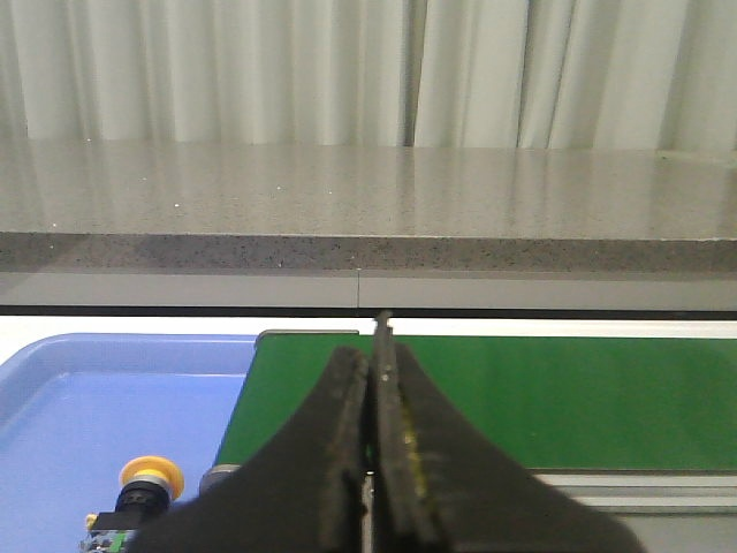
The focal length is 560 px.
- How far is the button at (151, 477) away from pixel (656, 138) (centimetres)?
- Roughly 114.8 centimetres.
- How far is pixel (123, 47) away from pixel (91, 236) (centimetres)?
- Roughly 65.0 centimetres.
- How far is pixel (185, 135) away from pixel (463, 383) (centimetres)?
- Roughly 93.9 centimetres.
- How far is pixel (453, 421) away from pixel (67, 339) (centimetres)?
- Roughly 51.0 centimetres.
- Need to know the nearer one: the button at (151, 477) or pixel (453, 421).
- The closer one is pixel (453, 421).
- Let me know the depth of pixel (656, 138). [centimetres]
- Maybe 116.2 centimetres.
